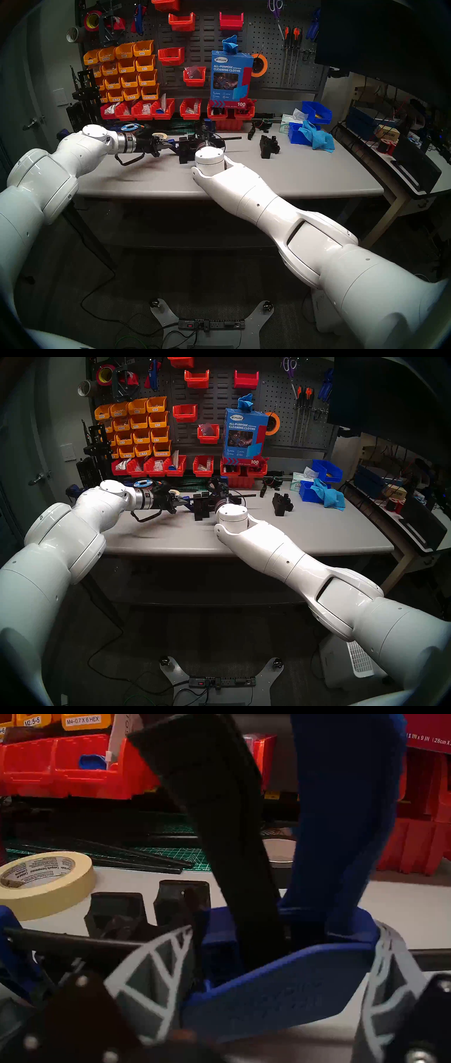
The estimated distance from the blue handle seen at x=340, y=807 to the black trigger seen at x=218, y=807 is 3.8cm.
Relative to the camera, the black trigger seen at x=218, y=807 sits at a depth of 8.8cm.
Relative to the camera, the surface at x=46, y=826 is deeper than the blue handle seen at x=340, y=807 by 40.3cm.
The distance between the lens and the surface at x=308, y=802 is 8.2cm.
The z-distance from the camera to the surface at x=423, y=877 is 32.3cm.
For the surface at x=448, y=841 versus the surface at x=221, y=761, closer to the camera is the surface at x=221, y=761.
